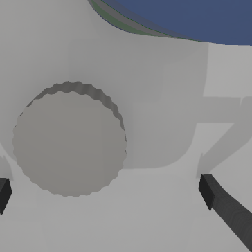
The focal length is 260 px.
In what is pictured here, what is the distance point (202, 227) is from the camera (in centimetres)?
16.7

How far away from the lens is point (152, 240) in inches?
6.56

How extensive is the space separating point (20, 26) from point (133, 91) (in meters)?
0.065

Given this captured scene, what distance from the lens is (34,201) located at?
14.8 cm

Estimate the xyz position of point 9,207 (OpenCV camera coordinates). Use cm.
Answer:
(-7.4, 5.2, 14.9)

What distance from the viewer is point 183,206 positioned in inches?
6.21

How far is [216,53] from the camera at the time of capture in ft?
0.410

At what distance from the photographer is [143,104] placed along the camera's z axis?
132mm

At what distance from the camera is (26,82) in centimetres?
12.3

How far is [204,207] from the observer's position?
0.160m

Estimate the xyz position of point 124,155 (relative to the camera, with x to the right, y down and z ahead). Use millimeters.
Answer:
(-1, 13, 116)

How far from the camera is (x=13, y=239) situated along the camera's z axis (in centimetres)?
15.9

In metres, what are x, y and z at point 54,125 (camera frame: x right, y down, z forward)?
(-0.031, 0.000, 0.109)
